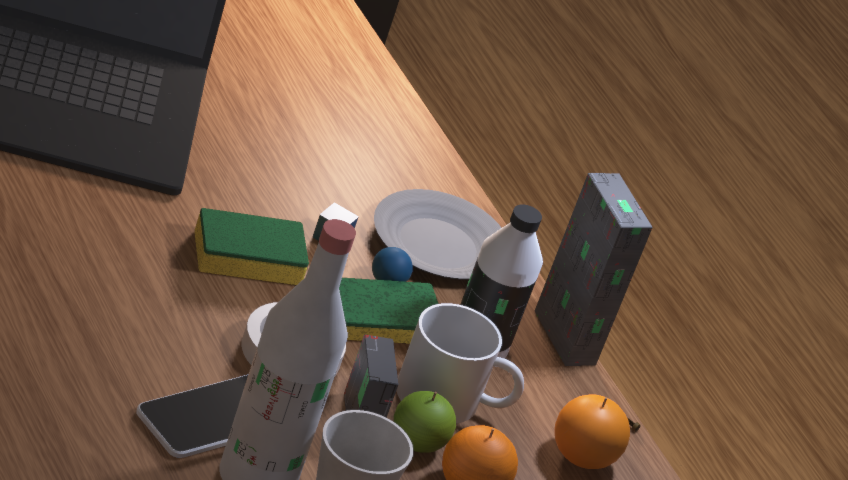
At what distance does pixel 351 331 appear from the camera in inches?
118.32

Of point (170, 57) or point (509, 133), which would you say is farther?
point (509, 133)

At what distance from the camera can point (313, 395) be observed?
2712mm

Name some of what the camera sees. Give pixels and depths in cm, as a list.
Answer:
- box [372, 377]: 285.0 cm
- sponge [251, 246]: 304.1 cm

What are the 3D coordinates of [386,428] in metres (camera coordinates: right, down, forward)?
(-0.035, 0.178, 2.793)

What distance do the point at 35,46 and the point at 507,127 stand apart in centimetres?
161.6

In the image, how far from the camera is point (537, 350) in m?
3.09

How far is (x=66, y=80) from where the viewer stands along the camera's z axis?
3.21 meters

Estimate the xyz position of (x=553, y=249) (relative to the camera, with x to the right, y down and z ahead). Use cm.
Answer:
(19.8, 1.5, 453.1)

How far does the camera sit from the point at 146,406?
283.3 cm

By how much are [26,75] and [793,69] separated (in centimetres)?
224.3

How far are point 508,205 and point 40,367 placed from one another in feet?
5.98

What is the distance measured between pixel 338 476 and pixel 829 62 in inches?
104.69

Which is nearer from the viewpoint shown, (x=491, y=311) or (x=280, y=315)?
(x=280, y=315)

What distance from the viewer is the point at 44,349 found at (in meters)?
2.87

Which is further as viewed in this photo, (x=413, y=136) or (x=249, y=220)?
(x=413, y=136)

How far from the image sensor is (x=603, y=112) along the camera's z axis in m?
4.88

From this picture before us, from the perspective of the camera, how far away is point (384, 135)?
130.95 inches
